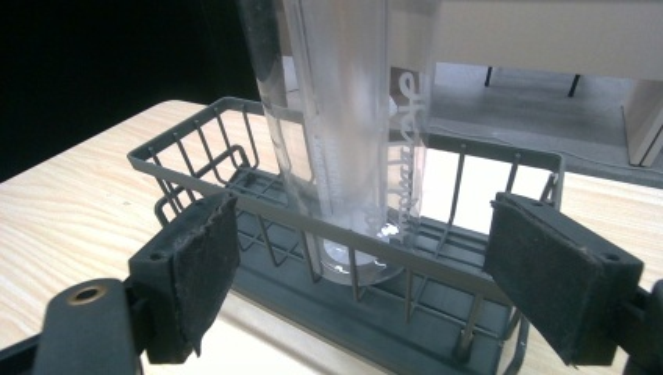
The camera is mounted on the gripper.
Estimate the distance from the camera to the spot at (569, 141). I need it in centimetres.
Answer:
Approximately 142 centimetres.
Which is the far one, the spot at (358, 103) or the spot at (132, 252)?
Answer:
The spot at (132, 252).
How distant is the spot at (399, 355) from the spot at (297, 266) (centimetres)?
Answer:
Approximately 9 centimetres.
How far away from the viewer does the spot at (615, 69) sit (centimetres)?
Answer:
Approximately 121 centimetres.
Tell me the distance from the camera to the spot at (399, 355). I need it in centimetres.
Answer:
Approximately 19 centimetres.
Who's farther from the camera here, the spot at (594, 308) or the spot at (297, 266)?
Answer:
The spot at (297, 266).
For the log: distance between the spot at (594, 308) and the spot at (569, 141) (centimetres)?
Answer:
Approximately 167 centimetres.
